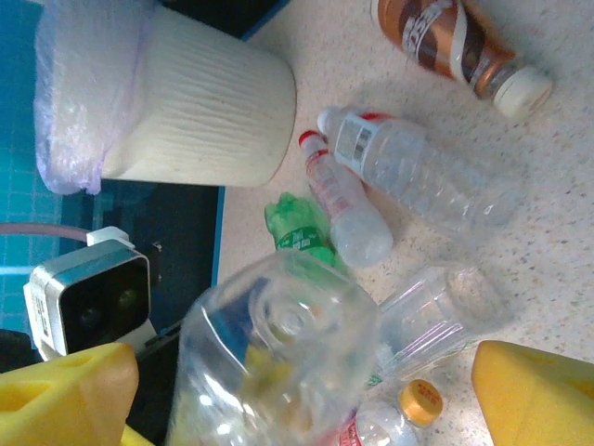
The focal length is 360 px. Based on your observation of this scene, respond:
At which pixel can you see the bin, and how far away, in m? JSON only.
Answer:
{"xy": [194, 102], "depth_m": 0.451}

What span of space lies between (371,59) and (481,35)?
0.166m

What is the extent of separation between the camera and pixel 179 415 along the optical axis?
0.117 metres

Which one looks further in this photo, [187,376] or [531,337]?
[531,337]

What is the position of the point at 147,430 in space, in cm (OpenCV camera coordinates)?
(-7.6, 10.2, 18.1)

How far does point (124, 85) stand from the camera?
1.298 feet

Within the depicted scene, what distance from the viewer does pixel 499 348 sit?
83 mm

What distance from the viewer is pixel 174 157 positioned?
1.559 feet

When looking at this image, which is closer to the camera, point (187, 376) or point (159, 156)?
point (187, 376)

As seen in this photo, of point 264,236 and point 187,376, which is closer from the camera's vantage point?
point 187,376

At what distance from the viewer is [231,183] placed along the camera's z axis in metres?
0.571

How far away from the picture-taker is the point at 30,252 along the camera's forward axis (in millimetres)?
652

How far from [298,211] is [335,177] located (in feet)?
0.299

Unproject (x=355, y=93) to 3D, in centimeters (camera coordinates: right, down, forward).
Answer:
(6.6, -15.6, 42.4)

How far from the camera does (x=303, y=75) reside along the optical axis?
1.727 ft

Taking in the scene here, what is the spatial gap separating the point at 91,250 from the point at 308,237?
0.892 ft

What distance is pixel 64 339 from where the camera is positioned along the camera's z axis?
150mm

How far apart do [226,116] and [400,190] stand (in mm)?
289
